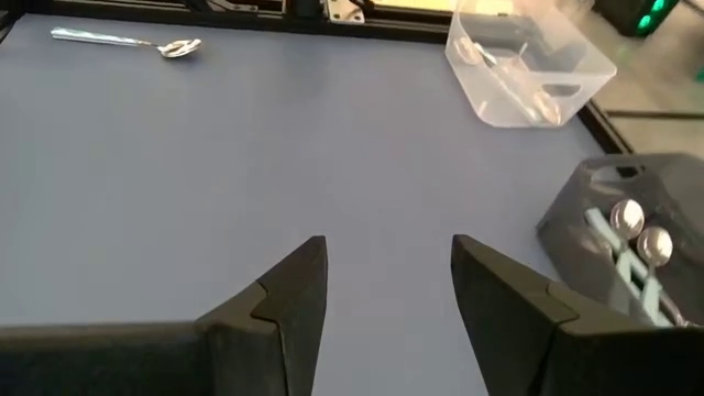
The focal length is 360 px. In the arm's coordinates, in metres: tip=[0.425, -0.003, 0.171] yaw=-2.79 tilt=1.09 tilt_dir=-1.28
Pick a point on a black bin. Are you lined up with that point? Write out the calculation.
Black bin: at (573, 233)
Spot straight below the gripper: below the image
Gap right in the image ≈ 0.199 m
Gap up in the image ≈ 0.123 m
Image right, in the arm's axes = (cos(yaw), sin(yaw)) = (cos(-2.79), sin(-2.79)) = (-0.939, -0.344)
Image up, in the arm's axes = (-sin(yaw), cos(yaw)) = (0.344, -0.939)
Move = gap right × image right + gap up × image up = 0.199 × (-0.939, -0.344) + 0.123 × (0.344, -0.939) = (-0.145, -0.184) m
New position = tip + move = (0.425, -0.003) + (-0.145, -0.184) = (0.280, -0.187) m
Length of the move = √((-0.145)² + (-0.184)²) = 0.234 m
Lined up (within 0.02 m)? 0.234 ≥ 0.02, so no
